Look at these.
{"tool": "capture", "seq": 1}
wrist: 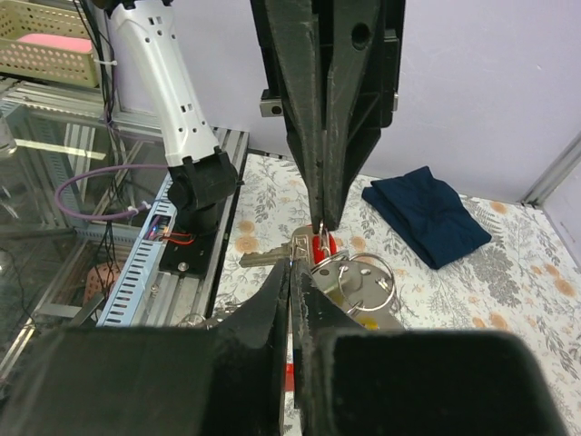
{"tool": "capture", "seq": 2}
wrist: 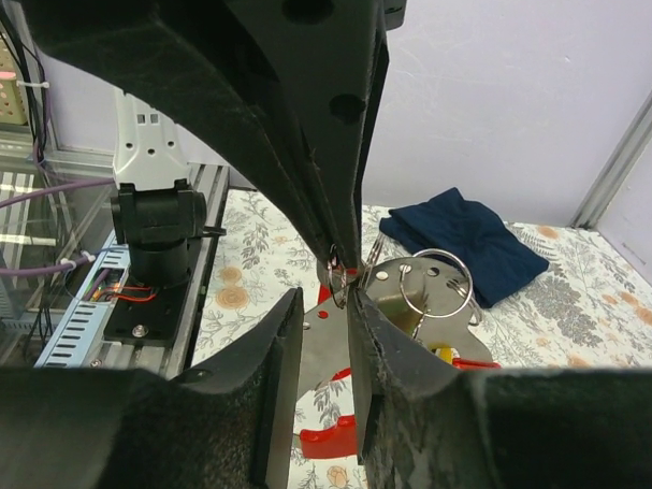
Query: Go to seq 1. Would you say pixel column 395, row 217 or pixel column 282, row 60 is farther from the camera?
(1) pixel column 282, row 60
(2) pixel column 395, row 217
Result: (2)
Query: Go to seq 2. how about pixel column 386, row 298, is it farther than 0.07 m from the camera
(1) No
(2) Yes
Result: (2)
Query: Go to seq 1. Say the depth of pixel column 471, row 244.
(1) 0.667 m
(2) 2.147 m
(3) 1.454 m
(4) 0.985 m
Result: (1)
